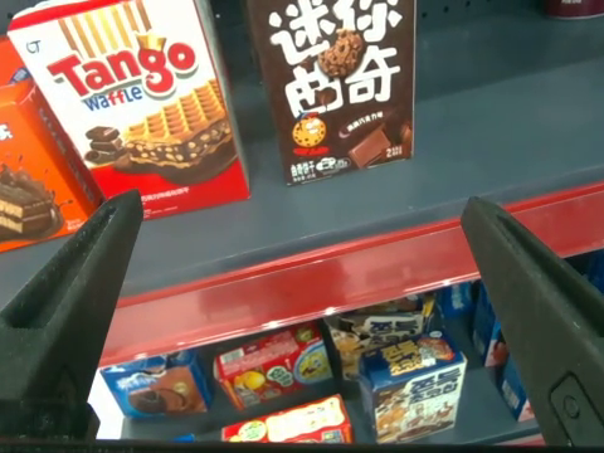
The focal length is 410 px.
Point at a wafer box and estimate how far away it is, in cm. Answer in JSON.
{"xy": [120, 57], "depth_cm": 20.9}
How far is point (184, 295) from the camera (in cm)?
23.8
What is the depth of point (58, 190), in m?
0.25
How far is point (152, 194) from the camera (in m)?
0.26
